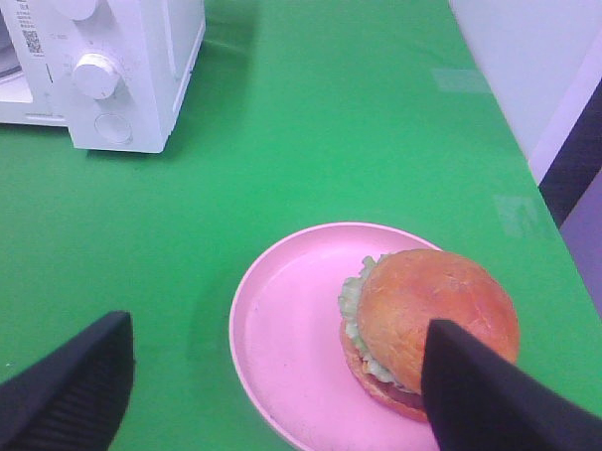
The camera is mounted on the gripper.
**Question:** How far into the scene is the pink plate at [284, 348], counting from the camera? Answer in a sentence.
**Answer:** Relative to the camera, the pink plate at [284, 348] sits at a depth of 383 mm.

